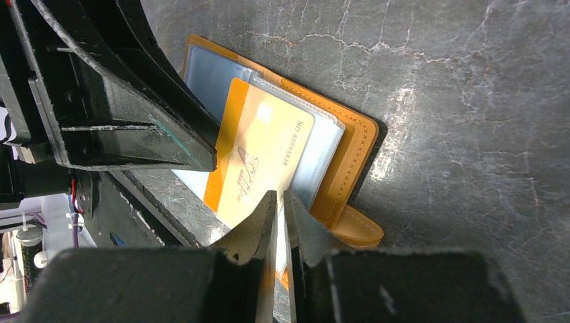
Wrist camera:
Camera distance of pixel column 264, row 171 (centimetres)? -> 15.5
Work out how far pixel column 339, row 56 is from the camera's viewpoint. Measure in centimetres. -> 13.3
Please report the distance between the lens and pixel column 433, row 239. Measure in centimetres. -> 11.3
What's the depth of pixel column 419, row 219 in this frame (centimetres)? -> 11.5
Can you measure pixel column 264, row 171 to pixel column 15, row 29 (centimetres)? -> 13.3
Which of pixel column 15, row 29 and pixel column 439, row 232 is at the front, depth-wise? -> pixel column 439, row 232
